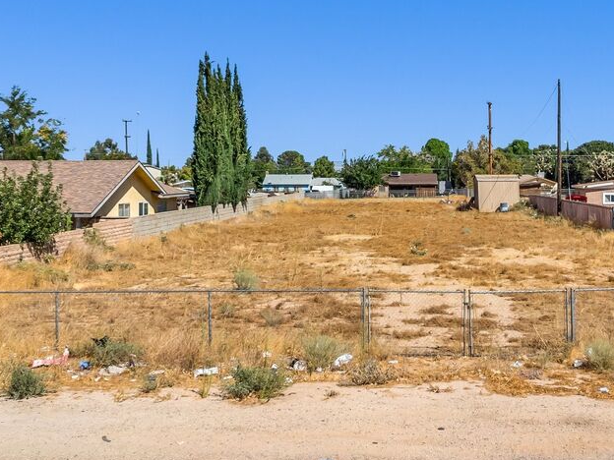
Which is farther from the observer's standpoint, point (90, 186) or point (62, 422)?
point (90, 186)

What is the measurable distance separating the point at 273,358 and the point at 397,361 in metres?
2.08

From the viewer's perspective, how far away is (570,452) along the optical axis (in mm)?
8022

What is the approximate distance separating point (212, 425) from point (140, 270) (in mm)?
18322

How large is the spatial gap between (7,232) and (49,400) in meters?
17.4

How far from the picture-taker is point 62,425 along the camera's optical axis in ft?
31.6

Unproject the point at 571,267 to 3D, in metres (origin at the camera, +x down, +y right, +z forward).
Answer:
(1.36, 9.48, 25.30)

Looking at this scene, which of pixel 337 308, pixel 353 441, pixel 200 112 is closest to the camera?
pixel 353 441

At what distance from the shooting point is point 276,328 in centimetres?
1563

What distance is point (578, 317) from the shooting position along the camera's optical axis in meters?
15.8

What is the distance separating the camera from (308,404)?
10.1 meters

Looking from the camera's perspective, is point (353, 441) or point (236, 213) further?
point (236, 213)

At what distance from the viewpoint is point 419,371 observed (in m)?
11.6

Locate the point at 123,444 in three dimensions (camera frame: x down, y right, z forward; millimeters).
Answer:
(2525, -2147, 8812)

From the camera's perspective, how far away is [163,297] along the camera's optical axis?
20649mm

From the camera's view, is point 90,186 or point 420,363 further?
point 90,186

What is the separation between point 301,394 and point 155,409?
204 centimetres

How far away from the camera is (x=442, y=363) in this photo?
12069 millimetres

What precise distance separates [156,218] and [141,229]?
2.24 metres

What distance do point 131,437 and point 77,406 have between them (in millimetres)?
1786

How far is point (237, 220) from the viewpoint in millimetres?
53641

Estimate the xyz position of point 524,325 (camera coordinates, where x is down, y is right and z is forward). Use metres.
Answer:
(2.09, 4.76, 15.52)

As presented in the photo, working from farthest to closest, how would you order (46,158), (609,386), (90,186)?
(46,158)
(90,186)
(609,386)
